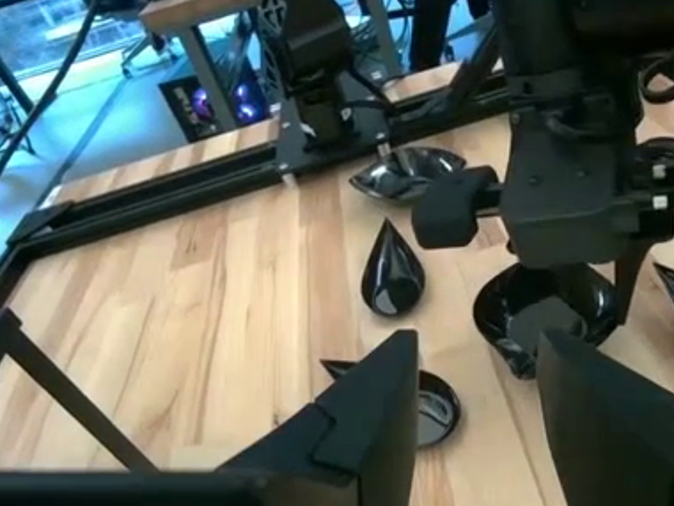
- Estimate how far from the lens the point at [337, 9] is. Roughly is fine. Tell me briefly.
- The point at [337, 9] sits about 21 inches away.
- Say whether the point at [548, 57] sits closer to the lens than the point at [45, 270] does. Yes or no?
- Yes.
- Which one is more distant from the lens: the point at [144, 105] or the point at [277, 123]? Tell me briefly.
- The point at [144, 105] is farther.
- Taking 5.6 inches as the threshold, is the point at [398, 444] beyond it from the camera? Yes or no?
- No.
- Depth to the point at [2, 222], please. Roughly is fine. Tell me briefly.
- Approximately 129 inches.
- Using depth, how far is the point at [337, 9] from the point at [398, 444]? Roughly is fine. Tell me briefly.
- The distance is about 21 inches.
